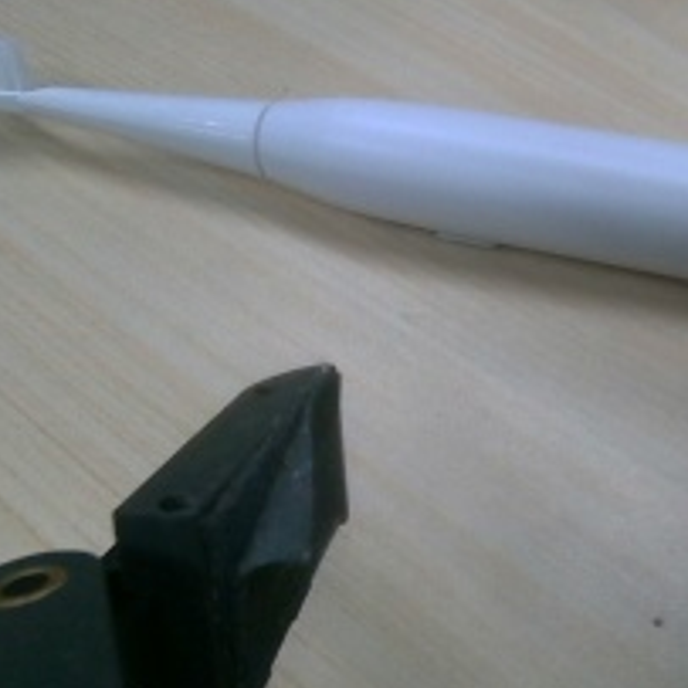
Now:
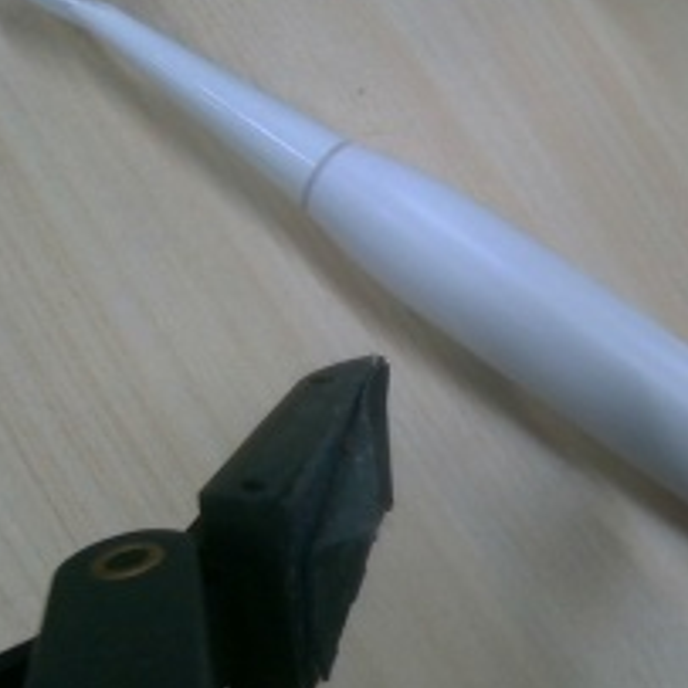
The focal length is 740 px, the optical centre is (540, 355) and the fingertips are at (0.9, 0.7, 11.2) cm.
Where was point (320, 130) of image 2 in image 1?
[244, 103]
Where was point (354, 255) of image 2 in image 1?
[319, 196]
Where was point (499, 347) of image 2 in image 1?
[486, 210]
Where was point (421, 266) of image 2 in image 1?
[382, 170]
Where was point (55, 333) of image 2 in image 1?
[83, 359]
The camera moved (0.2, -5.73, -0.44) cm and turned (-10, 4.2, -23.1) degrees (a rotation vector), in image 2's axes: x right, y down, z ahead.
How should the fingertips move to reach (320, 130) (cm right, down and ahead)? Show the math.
Same point in image 1: (244, 103)
Lens distortion: small
Without the rotation = (244, 103) rotated by (10, -4.2, 23.1) degrees = (316, -183)
Parallax in y = -183 - 130 = -313 px
Pixels from centre = -183 - 355 = -538 px
Depth = (focal length * move down - pixels from centre * move ahead) / parallax = (740 * (-5.73) - (-538) * (-0.44)) / (-313) = (-4240.2 - 236.72) / (-313) = -4476.92 / (-313) = 14.3 cm
Right of the camera = (x - centre x) * depth / focal length = (320 - 540) * 14.3 / 740 = -4.3 cm
Down from the camera = (y - centre y) * depth / focal length = (130 - 355) * 14.3 / 740 = -4.3 cm
From the fingertips = (right, down, depth) - fingertips = (-4.3, -4.3, 14.3) - (0.9, 0.7, 11.2) = (-5.2, -5.0, 3.1) cm
Would closing now pinch that exact spot? no
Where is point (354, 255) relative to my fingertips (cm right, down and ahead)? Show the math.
Same point in image 1: (319, 196)
Lens distortion: small
Without the rotation = (319, 196) rotated by (10, -4.2, 23.1) degrees = (358, -42)
Parallax in y = -42 - 255 = -297 px
Pixels from centre = -42 - 355 = -397 px
Depth = (focal length * move down - pixels from centre * move ahead) / parallax = (740 * (-5.73) - (-397) * (-0.44)) / (-297) = (-4240.2 - 174.68) / (-297) = -4414.88 / (-297) = 14.9 cm
Right of the camera = (x - centre x) * depth / focal length = (354 - 540) * 14.9 / 740 = -3.7 cm
Down from the camera = (y - centre y) * depth / focal length = (255 - 355) * 14.9 / 740 = -2.0 cm
From the fingertips = (right, down, depth) - fingertips = (-3.7, -2.0, 14.9) - (0.9, 0.7, 11.2) = (-4.6, -2.7, 3.7) cm
Would closing now pinch that exact spot? no
